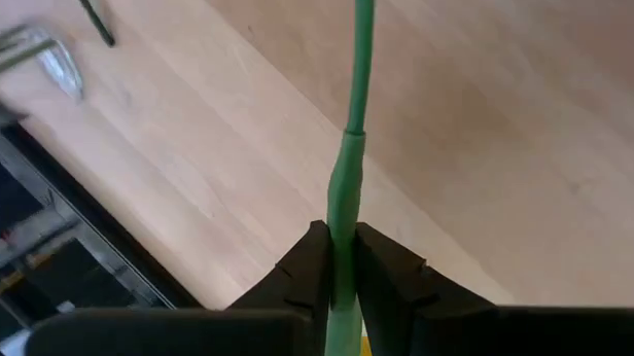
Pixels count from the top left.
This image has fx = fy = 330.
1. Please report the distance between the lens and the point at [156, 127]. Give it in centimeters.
Close to 19.1 centimeters.
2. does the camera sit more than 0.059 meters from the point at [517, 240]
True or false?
true
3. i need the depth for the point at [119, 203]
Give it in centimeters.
The camera is 30.9 centimeters from the point at [119, 203].
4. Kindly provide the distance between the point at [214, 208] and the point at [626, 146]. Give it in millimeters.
Roughly 190 millimeters.
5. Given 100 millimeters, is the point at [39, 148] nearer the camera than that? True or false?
false
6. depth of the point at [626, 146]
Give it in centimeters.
It's 7.6 centimeters away.
